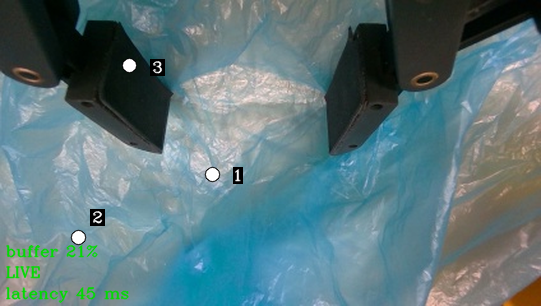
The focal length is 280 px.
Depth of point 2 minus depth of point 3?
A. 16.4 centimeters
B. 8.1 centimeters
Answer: B. 8.1 centimeters
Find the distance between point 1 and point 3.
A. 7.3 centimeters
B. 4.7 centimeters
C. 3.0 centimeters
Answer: A. 7.3 centimeters
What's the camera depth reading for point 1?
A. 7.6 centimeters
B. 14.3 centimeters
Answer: B. 14.3 centimeters
